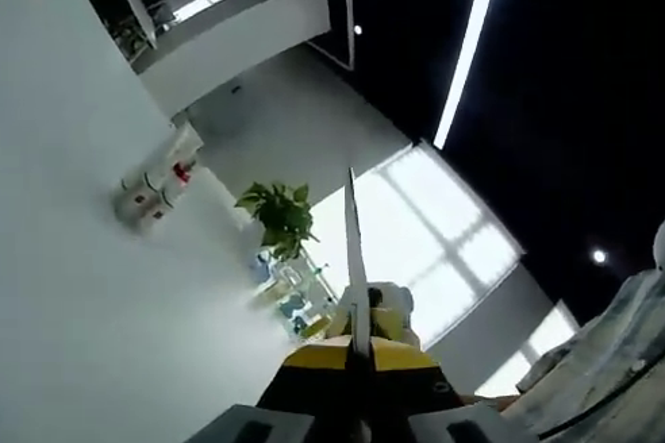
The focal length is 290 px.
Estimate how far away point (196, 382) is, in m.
0.28
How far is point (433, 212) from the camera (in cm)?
279.8
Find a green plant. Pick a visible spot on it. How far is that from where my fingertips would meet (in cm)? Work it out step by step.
Where the fingertips would meet: at (351, 316), depth ≈ 12.4 cm
Green plant: at (280, 205), depth ≈ 120.2 cm
Forward = object depth - fingertip depth = 120.2 - 12.4 = 107.8 cm
Right of the fingertips ≈ -32.9 cm
Down from the fingertips ≈ -5.3 cm
Distance = sqrt(forward^2 + right^2 + down^2) = sqrt(107.8^2 + (-32.9)^2 + (-5.3)^2) = 112.8 cm
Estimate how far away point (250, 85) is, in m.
3.35
